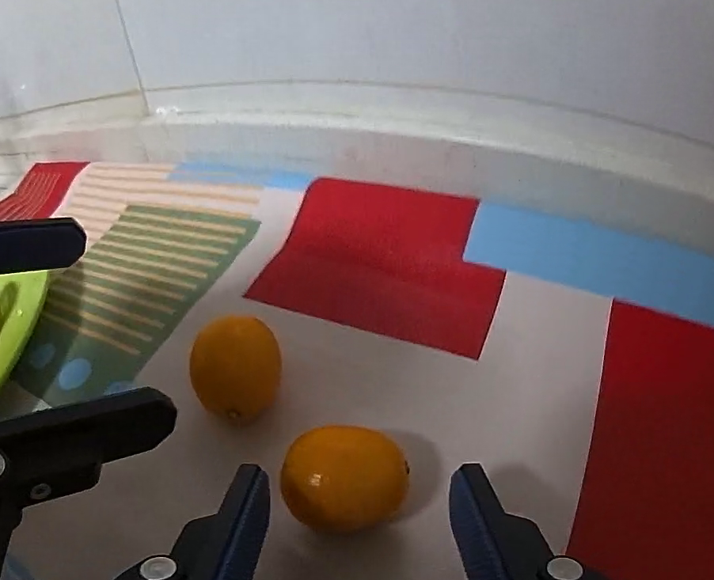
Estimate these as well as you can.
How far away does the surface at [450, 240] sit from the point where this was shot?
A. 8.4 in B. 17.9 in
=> A.
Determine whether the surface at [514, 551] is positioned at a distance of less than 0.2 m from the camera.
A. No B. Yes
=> B.
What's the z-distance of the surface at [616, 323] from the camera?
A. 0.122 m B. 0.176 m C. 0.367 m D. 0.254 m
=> B.
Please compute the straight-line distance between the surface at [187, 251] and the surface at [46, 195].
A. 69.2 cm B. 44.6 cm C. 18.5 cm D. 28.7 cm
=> C.
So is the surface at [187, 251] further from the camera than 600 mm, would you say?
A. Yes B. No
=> B.
